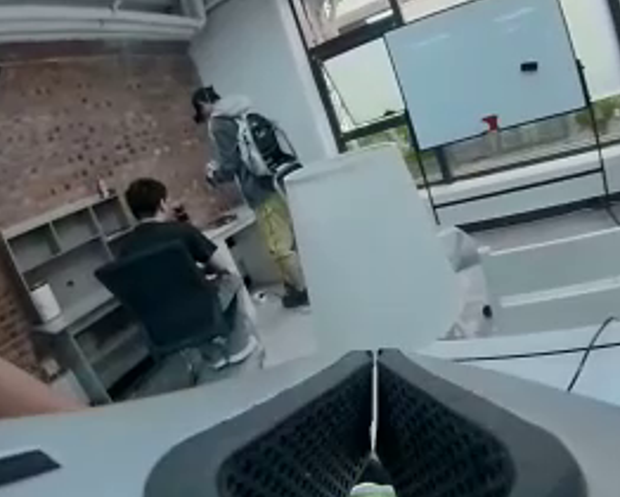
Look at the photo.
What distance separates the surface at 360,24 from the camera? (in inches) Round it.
108
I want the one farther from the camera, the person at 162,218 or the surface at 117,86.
surface at 117,86
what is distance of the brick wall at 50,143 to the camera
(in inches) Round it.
88
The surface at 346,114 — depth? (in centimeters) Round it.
323
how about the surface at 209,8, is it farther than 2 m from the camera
Yes
